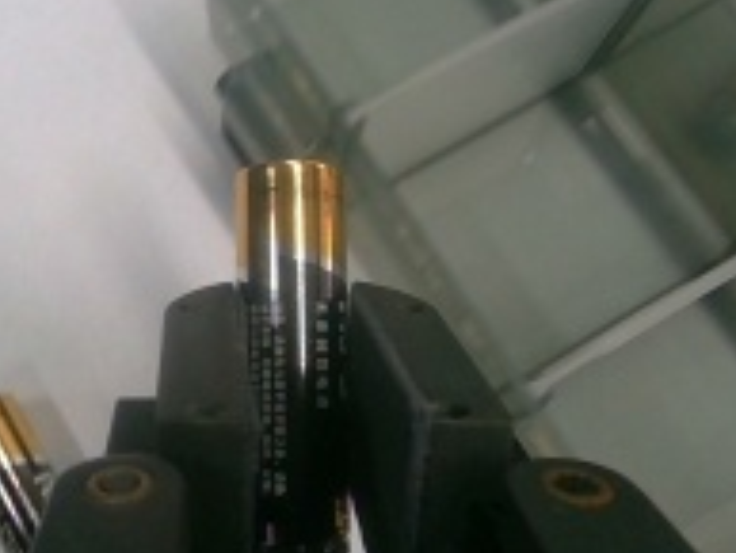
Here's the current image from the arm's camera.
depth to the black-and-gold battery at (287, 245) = 10 centimeters
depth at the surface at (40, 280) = 16 centimeters
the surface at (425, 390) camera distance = 8 centimeters
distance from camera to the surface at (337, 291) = 10 centimeters
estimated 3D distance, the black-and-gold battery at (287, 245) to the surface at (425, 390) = 3 centimeters
